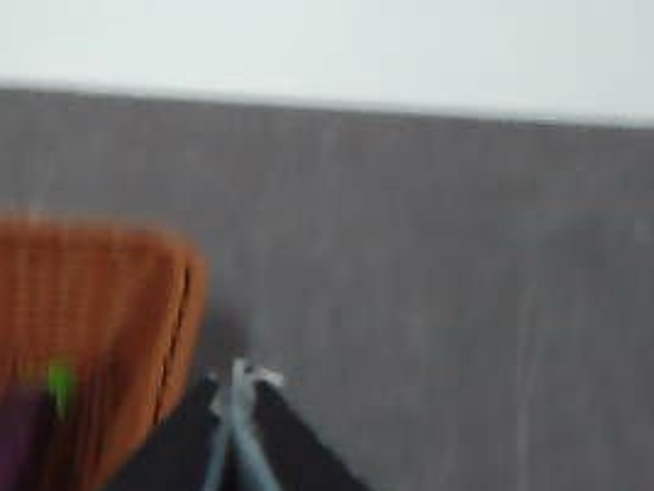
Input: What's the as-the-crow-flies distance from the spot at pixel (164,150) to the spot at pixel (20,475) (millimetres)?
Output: 359 mm
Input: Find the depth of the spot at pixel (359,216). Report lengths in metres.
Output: 0.655 m
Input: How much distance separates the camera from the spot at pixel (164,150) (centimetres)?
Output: 70.7 cm
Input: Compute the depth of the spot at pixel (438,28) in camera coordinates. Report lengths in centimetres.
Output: 76.4 cm
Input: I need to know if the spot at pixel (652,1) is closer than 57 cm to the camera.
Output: no
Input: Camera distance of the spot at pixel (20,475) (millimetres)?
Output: 377 mm
